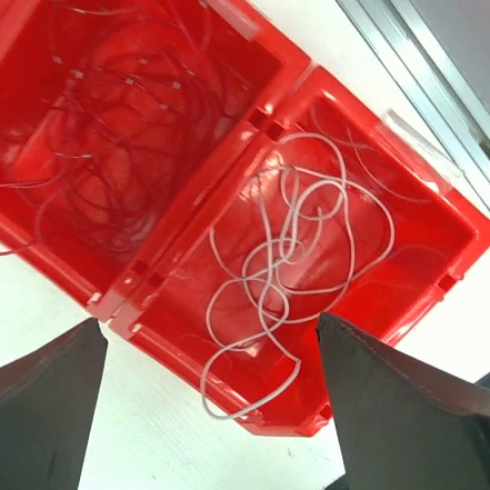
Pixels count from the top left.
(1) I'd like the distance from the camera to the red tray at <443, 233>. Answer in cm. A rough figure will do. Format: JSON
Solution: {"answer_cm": 22}
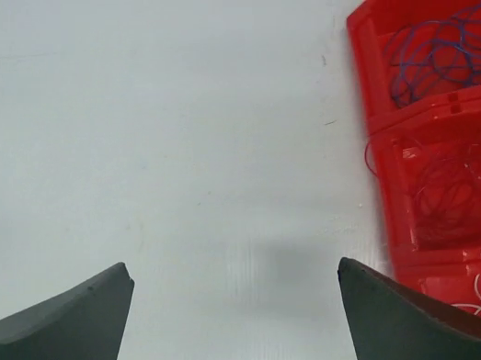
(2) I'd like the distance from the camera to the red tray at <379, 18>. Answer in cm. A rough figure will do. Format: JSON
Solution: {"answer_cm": 33}
